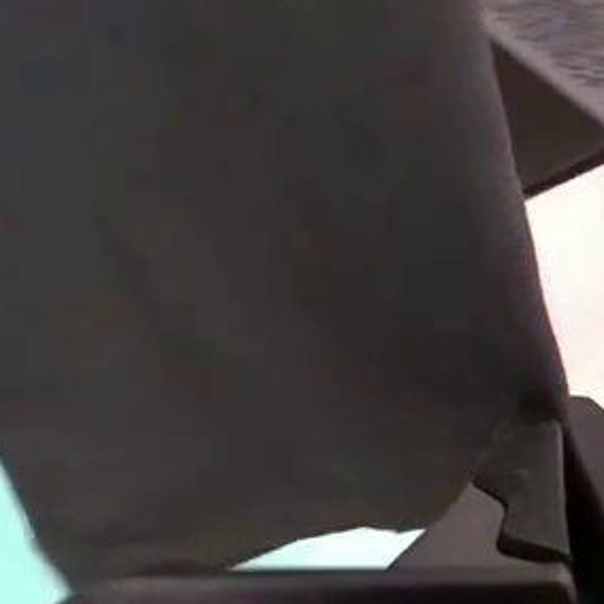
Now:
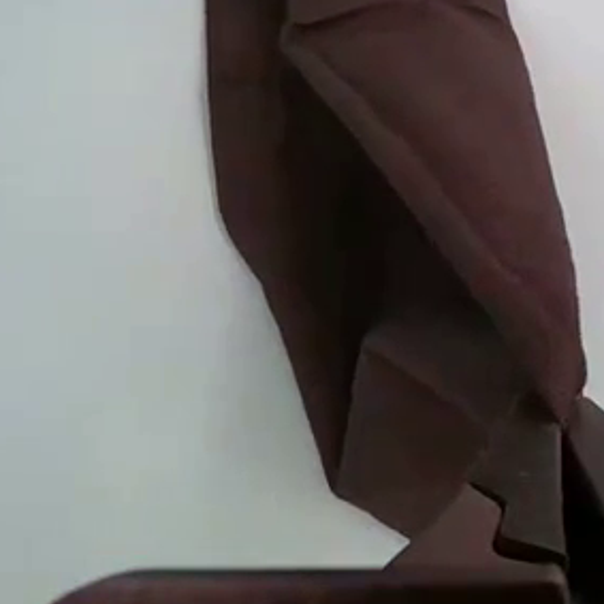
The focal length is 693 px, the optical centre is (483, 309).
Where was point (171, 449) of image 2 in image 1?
out of view
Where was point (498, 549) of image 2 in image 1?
on the gripper
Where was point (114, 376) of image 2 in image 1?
out of view
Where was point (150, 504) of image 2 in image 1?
out of view
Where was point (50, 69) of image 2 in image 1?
out of view
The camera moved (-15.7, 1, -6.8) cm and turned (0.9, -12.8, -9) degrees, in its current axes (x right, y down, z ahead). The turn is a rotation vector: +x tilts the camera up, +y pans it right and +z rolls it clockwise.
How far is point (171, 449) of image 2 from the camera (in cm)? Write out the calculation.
Match in image 1: out of view, so can't triangulate
Depth by eye ≈ 24.8 cm
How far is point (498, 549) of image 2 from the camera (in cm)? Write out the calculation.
Match in image 1: it moves with the camera, so can't triangulate
Depth by eye ≈ 6.1 cm
